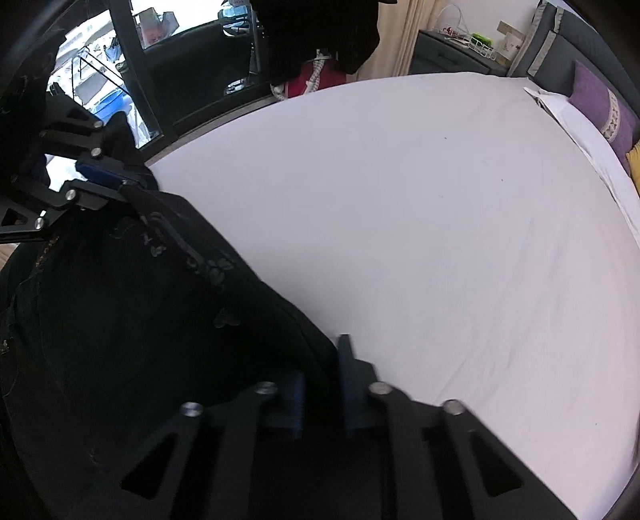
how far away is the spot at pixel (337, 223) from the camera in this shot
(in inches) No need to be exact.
9 inches.

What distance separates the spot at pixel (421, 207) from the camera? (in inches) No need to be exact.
9 inches.

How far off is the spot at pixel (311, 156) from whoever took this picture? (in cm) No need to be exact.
26 centimeters.

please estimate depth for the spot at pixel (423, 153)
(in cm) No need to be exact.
28 centimeters.

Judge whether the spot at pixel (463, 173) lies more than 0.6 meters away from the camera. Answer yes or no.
No.

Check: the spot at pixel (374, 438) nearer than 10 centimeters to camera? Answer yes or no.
Yes.

